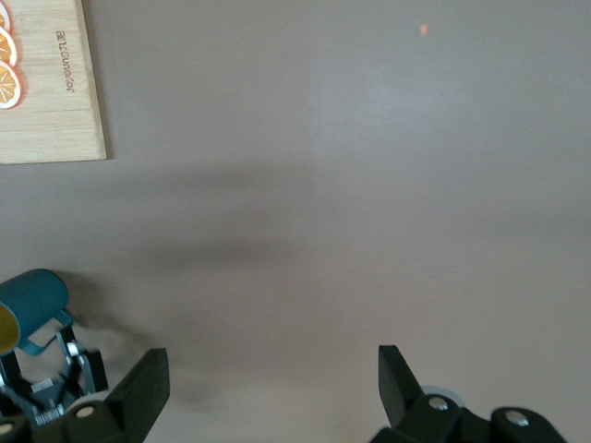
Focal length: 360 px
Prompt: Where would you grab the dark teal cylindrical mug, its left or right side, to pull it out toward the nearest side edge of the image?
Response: left

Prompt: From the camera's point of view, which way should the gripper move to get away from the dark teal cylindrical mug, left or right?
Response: right

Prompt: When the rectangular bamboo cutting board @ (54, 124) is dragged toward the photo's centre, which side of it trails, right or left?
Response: left

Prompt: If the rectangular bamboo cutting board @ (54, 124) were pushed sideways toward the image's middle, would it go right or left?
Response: right

